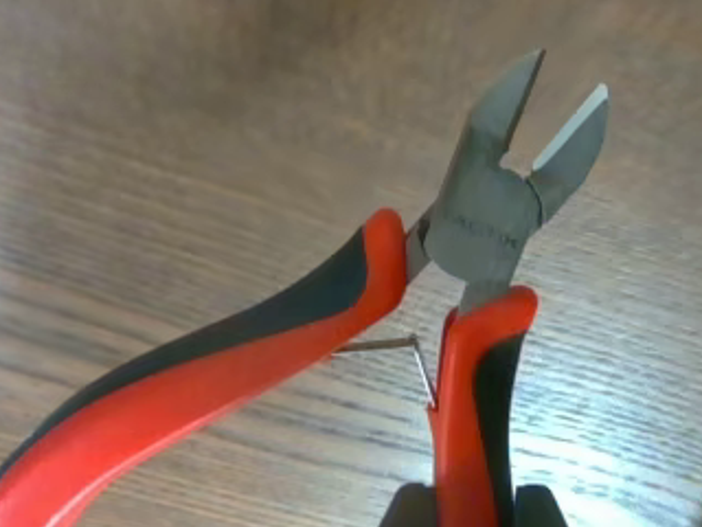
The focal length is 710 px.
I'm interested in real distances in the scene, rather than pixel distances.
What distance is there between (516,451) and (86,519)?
12.6 cm

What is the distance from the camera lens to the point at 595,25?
0.16 m

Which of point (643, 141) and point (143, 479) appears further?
point (143, 479)

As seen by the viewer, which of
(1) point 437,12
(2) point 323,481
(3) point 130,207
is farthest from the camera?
(2) point 323,481

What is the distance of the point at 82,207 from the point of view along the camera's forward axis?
0.19 meters

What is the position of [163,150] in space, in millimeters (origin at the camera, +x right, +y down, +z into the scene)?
(-44, -27, 180)

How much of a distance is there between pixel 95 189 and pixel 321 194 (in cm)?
5.5

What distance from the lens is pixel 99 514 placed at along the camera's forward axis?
0.22m

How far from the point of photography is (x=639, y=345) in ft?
0.61

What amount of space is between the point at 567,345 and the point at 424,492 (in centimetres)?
11.4

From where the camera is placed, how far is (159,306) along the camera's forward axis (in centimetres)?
19.4

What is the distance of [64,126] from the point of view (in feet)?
0.59

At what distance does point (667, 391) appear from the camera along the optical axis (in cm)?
19.1

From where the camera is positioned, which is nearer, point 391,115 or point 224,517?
point 391,115

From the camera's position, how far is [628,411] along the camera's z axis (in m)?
0.20

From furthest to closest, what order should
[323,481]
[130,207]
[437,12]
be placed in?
[323,481] → [130,207] → [437,12]

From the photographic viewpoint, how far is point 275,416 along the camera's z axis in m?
0.20

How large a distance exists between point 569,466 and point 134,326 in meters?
0.13

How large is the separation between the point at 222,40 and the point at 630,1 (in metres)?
0.10

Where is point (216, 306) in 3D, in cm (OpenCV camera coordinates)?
(-3.4, 1.1, 19.3)

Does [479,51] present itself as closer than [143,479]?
Yes

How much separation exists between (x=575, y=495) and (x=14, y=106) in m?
0.18

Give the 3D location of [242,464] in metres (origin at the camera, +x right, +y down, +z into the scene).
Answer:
(-0.030, 0.057, 0.210)
